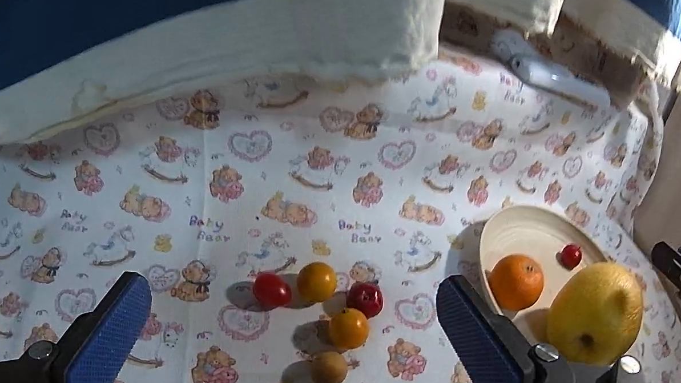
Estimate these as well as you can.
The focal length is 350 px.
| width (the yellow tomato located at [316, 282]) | 0.03 metres. |
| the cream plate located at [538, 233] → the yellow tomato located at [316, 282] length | 0.26 metres. |
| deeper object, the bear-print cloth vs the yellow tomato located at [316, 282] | The bear-print cloth. |
